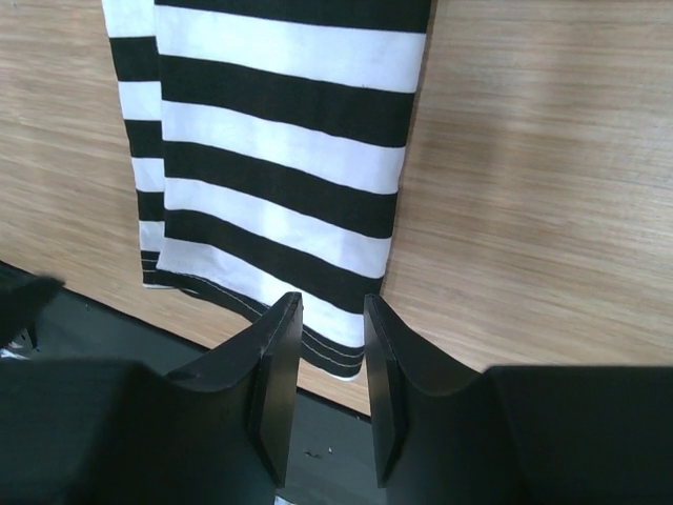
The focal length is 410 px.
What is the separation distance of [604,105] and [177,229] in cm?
19.9

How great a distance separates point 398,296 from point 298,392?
0.337ft

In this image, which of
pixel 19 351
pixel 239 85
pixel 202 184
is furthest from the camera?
pixel 19 351

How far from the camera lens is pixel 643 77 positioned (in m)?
0.121

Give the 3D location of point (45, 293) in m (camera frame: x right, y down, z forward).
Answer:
(-0.127, 0.018, 0.177)

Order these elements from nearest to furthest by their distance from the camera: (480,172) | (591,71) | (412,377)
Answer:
(412,377), (591,71), (480,172)

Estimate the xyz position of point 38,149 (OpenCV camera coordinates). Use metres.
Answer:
(-0.199, -0.068, 0.270)

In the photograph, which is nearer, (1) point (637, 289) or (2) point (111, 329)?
(1) point (637, 289)

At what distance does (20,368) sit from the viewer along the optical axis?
3.4 centimetres

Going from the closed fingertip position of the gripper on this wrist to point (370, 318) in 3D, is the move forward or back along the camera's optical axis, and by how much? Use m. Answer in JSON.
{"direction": "back", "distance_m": 0.030}

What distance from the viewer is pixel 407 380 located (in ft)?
0.229

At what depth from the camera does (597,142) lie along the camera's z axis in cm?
13.2

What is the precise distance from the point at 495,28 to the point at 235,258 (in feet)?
0.510

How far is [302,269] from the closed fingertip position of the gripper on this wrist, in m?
0.049

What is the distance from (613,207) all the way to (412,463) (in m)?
0.120

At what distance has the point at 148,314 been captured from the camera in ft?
0.951

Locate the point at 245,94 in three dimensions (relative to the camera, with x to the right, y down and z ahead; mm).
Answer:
(-39, -67, 174)

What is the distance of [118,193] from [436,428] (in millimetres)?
255

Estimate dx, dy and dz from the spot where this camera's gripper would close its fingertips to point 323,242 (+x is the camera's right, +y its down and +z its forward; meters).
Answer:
(-0.004, -0.022, 0.035)

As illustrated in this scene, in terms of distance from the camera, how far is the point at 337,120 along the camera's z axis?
15.8 centimetres

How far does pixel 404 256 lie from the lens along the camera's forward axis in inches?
7.10

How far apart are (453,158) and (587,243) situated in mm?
56

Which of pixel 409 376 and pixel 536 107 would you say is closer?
pixel 409 376

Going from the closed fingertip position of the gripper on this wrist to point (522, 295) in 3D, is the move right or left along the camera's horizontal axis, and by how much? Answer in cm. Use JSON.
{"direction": "right", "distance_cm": 7.6}

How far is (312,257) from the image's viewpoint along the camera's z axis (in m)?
0.190

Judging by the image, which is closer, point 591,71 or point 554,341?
point 591,71

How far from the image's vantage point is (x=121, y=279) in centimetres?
28.7
